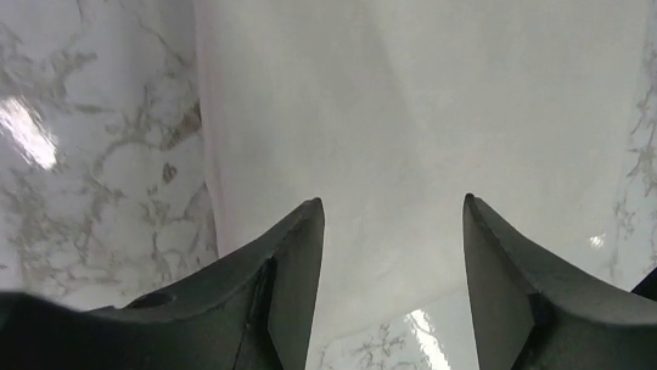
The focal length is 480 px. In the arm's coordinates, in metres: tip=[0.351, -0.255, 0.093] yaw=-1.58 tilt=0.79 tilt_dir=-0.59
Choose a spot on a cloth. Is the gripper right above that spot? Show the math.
Cloth: pixel (420, 29)
Going straight down, the gripper lands at: (316, 160)
Gap right in the picture ≈ 0.049 m
Gap up in the picture ≈ 0.054 m
Picture right, in the arm's axes = (cos(yaw), sin(yaw)) = (cos(-1.58), sin(-1.58)) = (-0.009, -1.000)
Picture up, in the arm's axes = (-sin(yaw), cos(yaw)) = (1.000, -0.009)
Move = gap right × picture right + gap up × picture up = 0.049 × (-0.009, -1.000) + 0.054 × (1.000, -0.009) = (0.054, -0.049) m
Target = tip + move = (0.351, -0.255) + (0.054, -0.049) = (0.405, -0.304) m
Distance to move = √(0.054² + (-0.049)²) = 0.073 m
Lined up (within 0.02 m)? 0.073 ≥ 0.02, so no
